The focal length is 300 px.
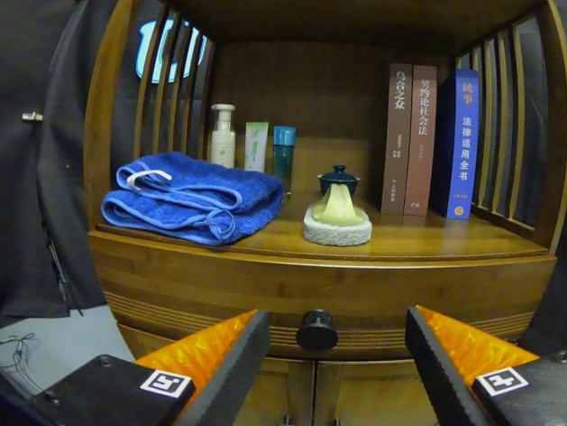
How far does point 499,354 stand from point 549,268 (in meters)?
0.253

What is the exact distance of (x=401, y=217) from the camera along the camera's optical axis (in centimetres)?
41.3

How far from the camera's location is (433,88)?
1.210ft

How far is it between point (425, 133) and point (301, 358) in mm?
391

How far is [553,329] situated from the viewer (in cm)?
53.9

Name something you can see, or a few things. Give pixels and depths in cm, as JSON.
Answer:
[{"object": "tabletop", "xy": [439, 241], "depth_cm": 29.7}, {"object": "shut drawer", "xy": [332, 297], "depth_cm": 26.2}]

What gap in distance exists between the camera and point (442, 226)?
0.355 m

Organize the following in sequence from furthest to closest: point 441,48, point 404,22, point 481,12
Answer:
point 441,48 → point 404,22 → point 481,12

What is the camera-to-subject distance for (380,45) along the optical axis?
1.612 feet

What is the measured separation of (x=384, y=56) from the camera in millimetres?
509

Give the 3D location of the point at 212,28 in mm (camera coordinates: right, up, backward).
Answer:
(-160, 400, -457)

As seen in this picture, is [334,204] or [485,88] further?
[485,88]

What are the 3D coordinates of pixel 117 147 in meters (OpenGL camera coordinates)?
(-0.620, 0.252, -0.937)

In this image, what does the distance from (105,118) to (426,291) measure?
0.406 metres

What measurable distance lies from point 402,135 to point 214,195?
0.286m

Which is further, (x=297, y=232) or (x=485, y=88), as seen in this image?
(x=485, y=88)

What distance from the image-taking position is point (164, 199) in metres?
0.289

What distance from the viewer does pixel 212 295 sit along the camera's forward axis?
281 millimetres
